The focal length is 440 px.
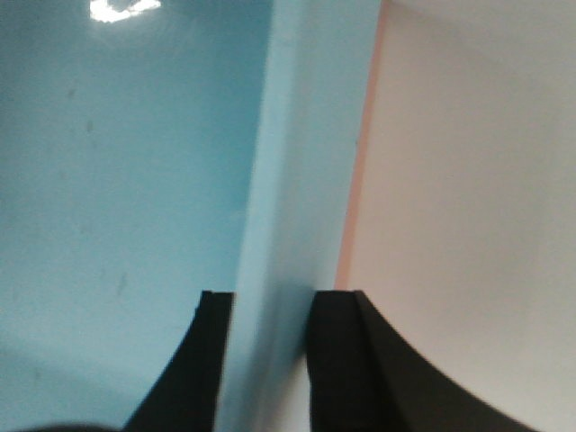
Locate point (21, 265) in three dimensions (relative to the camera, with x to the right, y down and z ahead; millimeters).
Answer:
(-130, 31, 219)

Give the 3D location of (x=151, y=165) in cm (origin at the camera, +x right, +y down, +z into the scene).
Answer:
(-5.9, -1.6, 19.3)

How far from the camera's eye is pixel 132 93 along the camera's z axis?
7.81 inches

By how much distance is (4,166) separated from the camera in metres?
0.216

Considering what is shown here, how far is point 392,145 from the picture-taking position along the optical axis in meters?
0.243

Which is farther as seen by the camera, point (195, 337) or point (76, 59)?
point (76, 59)

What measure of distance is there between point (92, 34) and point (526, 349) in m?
0.252

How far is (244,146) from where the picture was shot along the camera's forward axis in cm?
19.7

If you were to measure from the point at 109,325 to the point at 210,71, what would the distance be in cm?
12.5

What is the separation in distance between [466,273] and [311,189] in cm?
12.7

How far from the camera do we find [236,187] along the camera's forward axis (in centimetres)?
19.5

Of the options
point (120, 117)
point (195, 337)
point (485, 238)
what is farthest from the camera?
point (485, 238)

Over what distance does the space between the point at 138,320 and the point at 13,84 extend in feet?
0.419

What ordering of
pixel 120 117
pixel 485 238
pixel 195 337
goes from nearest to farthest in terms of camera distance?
pixel 195 337
pixel 120 117
pixel 485 238

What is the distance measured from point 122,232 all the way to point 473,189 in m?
0.171

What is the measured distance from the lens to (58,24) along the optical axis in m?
0.208

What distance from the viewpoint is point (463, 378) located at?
22.6 cm

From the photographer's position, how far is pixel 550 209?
0.213m

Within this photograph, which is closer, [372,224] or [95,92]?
[95,92]

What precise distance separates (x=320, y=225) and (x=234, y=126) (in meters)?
0.072

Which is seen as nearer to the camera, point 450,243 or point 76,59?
point 76,59

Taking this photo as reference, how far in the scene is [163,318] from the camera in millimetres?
200

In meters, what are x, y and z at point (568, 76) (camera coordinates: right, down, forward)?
(0.132, -0.059, 0.210)
